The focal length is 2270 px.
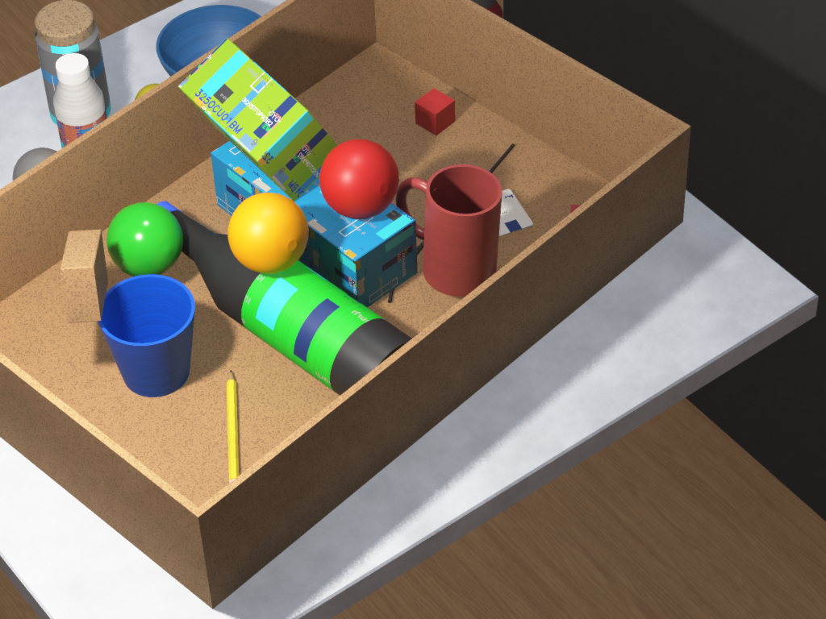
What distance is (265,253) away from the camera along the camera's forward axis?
1.934 metres

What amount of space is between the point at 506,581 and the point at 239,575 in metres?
0.826

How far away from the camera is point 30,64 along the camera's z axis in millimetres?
3273

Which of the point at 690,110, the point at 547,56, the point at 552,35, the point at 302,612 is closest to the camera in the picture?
the point at 302,612

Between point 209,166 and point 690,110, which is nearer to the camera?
point 209,166

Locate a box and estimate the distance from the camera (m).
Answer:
[84,276], 1.896 m

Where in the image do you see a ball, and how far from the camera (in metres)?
(144,239), 2.000 metres

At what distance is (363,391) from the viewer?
1.835m

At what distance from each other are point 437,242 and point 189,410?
263 mm

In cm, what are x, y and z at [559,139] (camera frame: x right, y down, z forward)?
(14.0, -16.3, 217.5)

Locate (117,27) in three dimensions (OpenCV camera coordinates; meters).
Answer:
(-0.433, -0.414, 3.325)

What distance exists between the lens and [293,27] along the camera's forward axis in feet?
7.185

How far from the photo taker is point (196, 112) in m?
2.145

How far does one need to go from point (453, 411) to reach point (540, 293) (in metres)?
0.128

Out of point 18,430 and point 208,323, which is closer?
point 18,430

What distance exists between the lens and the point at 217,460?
193.4cm

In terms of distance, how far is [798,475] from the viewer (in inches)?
104.92

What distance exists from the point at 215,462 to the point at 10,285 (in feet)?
0.935

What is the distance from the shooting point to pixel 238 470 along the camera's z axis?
1.919 metres
